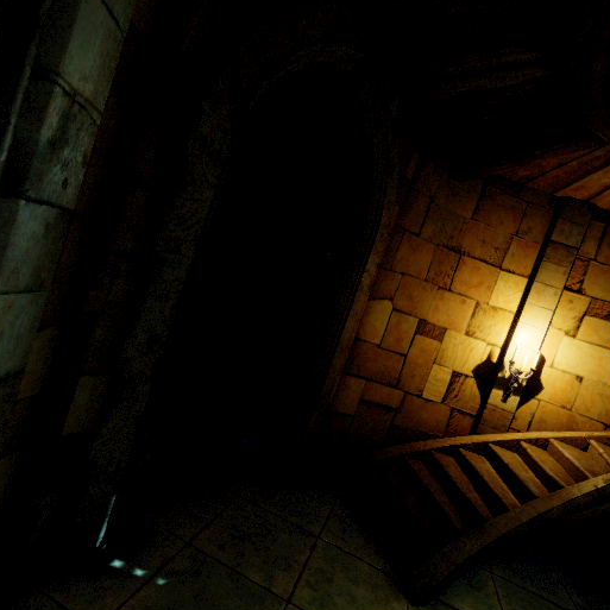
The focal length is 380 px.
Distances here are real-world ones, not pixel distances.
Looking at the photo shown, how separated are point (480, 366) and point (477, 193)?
2.98 meters

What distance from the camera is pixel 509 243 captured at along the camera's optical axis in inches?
256

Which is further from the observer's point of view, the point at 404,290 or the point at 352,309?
the point at 404,290

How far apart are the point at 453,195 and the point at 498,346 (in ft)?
8.90

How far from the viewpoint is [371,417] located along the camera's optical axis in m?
6.46

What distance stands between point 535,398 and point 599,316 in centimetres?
171

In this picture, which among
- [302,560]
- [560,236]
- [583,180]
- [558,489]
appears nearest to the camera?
[302,560]

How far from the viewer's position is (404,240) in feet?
20.2

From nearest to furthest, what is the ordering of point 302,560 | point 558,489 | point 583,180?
point 302,560
point 558,489
point 583,180

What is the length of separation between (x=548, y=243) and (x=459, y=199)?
1687mm

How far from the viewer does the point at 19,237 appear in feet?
4.64

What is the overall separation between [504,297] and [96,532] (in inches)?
257

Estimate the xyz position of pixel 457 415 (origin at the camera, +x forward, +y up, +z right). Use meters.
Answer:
(6.62, -1.98, 2.72)

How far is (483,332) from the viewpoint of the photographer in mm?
6565

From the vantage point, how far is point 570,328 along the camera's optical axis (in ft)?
20.7

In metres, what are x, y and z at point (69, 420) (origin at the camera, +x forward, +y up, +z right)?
(2.84, -0.86, -1.73)

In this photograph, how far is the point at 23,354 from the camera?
1.68 m

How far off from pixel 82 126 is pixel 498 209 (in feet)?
21.4

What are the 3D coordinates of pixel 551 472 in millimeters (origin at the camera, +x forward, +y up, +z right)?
(4725, -2165, 3180)

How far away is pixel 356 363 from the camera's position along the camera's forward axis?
619 centimetres

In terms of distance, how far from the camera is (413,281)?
6319 mm

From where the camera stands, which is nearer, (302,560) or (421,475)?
(302,560)
